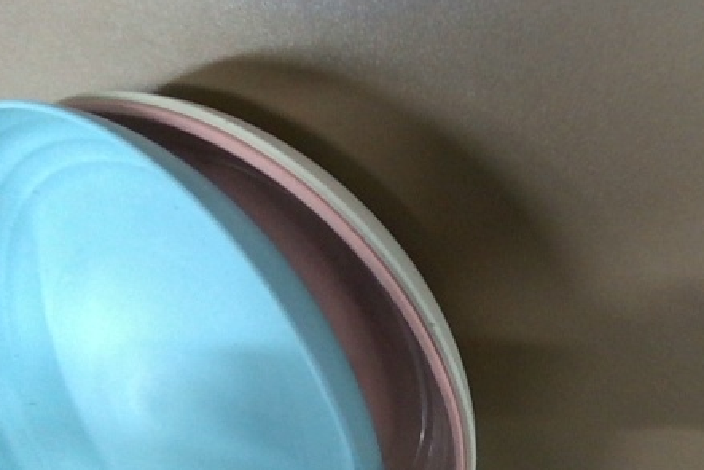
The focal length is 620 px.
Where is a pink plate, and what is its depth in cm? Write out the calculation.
Position in the image: (384, 316)
Endpoints: (166, 97), (474, 460)
Apparent size = sqrt((474 - 166)**2 + (460 - 97)**2) = 476 px
True size ~ 12.4 cm
Depth = focal length * true size / apparent size = 620 * 12.4 / 476 = 16.2 cm
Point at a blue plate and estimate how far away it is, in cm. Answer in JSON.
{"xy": [147, 395], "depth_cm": 21.0}
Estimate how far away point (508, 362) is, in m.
0.185
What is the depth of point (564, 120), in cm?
14.4
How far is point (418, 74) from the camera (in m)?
0.153
